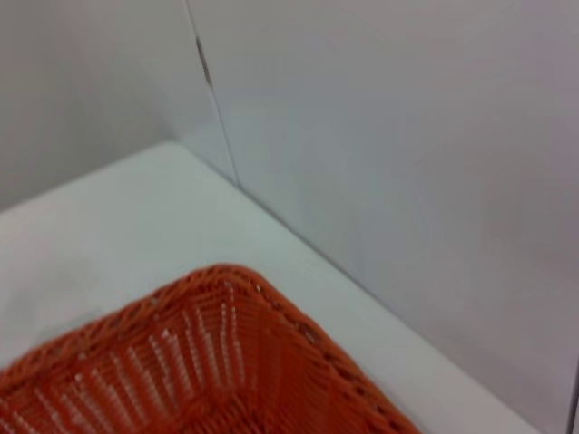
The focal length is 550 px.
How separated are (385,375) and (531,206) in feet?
0.68

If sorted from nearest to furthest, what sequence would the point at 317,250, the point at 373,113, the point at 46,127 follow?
the point at 373,113, the point at 317,250, the point at 46,127

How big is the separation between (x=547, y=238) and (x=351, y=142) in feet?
0.54

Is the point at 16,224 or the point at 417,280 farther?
the point at 16,224

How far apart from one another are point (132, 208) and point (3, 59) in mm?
413

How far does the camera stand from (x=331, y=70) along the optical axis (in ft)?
1.27

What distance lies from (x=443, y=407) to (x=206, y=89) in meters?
0.41

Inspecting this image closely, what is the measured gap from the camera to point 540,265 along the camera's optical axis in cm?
30.5

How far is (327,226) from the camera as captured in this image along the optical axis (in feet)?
1.71

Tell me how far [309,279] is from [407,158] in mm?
220

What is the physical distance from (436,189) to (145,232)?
0.42 m

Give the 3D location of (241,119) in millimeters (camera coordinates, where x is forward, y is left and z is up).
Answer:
(572, 49, 102)

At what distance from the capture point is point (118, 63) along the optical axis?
2.792ft

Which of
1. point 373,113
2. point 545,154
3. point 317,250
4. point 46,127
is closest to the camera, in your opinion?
point 545,154

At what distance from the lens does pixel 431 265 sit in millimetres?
399

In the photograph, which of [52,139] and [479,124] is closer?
[479,124]

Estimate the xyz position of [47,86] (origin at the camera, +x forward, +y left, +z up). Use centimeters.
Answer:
(97.2, 42.1, 22.8)

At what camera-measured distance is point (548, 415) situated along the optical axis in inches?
14.37

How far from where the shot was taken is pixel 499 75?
267 mm

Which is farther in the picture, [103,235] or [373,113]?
[103,235]

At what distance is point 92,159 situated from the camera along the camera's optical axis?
106.9 cm

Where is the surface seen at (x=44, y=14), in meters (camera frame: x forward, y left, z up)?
(0.925, 0.405, 0.335)

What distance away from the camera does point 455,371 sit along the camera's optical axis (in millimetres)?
435
